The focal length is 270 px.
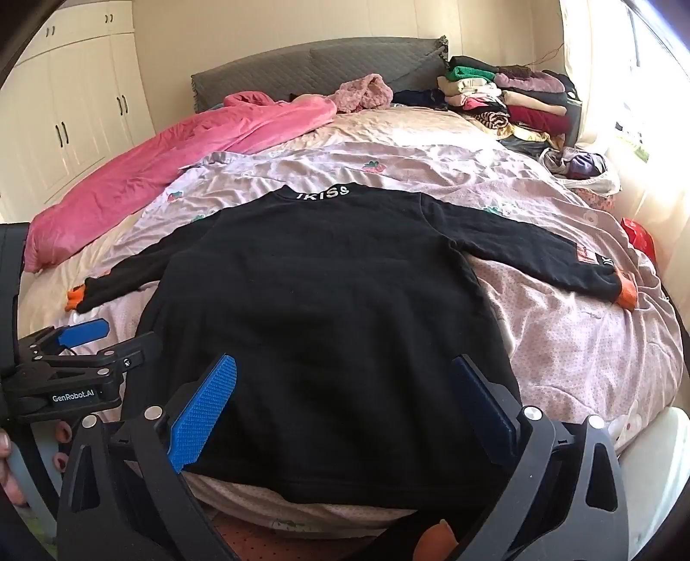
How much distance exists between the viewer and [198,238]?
40.6 centimetres

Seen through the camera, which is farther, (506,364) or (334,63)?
(334,63)

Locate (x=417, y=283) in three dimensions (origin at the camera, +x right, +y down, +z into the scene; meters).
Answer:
(0.081, 0.000, 0.282)

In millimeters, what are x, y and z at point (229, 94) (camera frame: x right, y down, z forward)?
(-972, -1612, 1683)

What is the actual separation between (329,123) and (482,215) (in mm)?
1091

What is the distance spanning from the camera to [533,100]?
41.98 inches

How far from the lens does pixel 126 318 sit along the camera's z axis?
0.943ft

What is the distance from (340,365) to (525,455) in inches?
7.47

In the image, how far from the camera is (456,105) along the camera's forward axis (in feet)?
4.454

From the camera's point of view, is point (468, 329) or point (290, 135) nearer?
point (468, 329)

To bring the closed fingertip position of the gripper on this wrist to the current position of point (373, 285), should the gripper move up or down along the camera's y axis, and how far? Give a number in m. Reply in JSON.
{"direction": "up", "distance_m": 0.034}

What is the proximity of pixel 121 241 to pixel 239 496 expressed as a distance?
2.145 feet

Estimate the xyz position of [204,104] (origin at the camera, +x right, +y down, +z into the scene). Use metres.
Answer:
(-1.231, -1.586, 1.720)

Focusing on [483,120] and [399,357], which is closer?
[399,357]

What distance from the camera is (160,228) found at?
1.608 feet

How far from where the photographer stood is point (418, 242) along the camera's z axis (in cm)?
33.8

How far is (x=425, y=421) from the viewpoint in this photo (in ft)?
0.612

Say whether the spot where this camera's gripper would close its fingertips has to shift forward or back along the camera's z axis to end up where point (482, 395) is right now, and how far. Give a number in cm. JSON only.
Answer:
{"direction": "back", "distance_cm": 5.2}

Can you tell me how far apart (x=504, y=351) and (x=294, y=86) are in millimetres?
2258

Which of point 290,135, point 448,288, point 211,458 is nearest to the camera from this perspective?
point 211,458

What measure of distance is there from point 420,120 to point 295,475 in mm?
1424

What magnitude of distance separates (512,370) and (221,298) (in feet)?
1.037

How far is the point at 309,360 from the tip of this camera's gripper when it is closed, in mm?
115

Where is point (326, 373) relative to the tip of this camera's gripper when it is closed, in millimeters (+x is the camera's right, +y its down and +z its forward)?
(-16, 43, 95)

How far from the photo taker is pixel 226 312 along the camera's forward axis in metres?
0.276

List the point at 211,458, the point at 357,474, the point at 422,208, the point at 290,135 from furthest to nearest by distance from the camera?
the point at 290,135 > the point at 422,208 > the point at 211,458 > the point at 357,474

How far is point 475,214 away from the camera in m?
0.383
